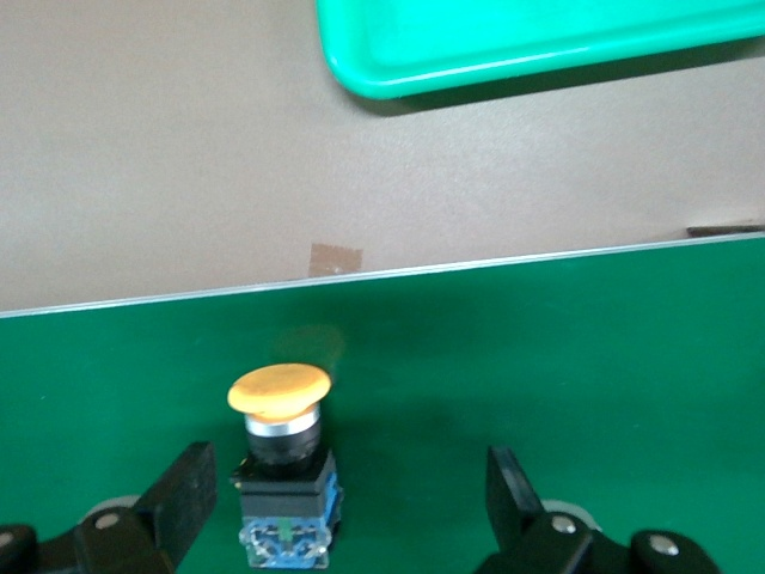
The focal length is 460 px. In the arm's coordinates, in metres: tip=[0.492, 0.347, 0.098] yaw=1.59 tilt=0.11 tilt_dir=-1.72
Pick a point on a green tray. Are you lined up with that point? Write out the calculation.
Green tray: pixel (389, 48)
Spot straight below the gripper: (368, 420)
Gap right in the image ~ 0.006 m
Gap up in the image ~ 0.178 m
Image right, in the arm's axes = (cos(yaw), sin(yaw)) = (cos(1.59), sin(1.59)) = (-0.019, 1.000)
Image up, in the arm's axes = (-sin(yaw), cos(yaw)) = (-1.000, -0.019)
Move = gap right * image right + gap up * image up = 0.006 * (-0.019, 1.000) + 0.178 * (-1.000, -0.019) = (-0.178, 0.003) m
Goal = tip + move = (0.492, 0.347) + (-0.178, 0.003) = (0.314, 0.350) m
Length of the move = sqrt((-0.178)**2 + 0.003**2) = 0.178 m
Lined up (within 0.02 m)? 0.178 >= 0.02, so no
